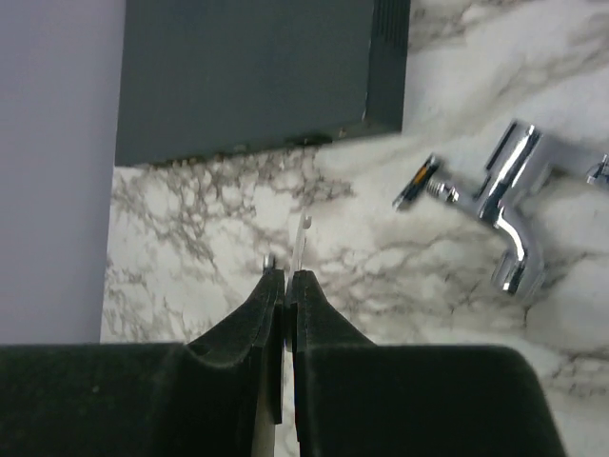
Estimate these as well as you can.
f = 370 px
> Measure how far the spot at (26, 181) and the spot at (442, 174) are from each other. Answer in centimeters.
roughly 67.3 centimeters
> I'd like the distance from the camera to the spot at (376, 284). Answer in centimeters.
roughly 26.9 centimeters
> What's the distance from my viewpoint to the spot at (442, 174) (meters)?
roughly 0.236 meters
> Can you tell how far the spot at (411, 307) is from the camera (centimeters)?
roughly 24.9 centimeters
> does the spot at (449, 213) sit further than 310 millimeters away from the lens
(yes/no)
no
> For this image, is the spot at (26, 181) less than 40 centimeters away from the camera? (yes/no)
no
